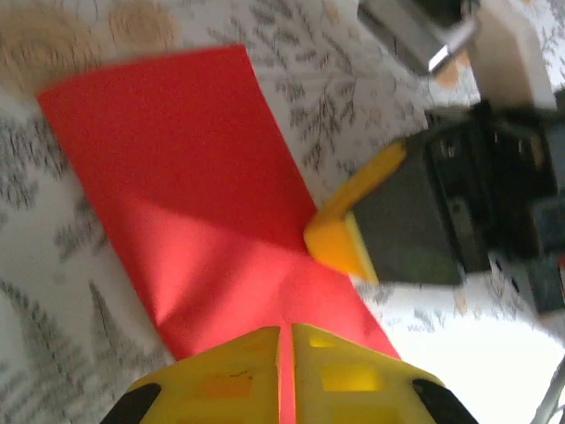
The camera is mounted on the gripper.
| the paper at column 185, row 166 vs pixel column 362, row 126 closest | The paper at column 185, row 166 |
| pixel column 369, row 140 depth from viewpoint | 0.218 metres |
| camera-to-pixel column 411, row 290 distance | 0.215 metres |
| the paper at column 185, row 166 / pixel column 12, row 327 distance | 0.082 metres |
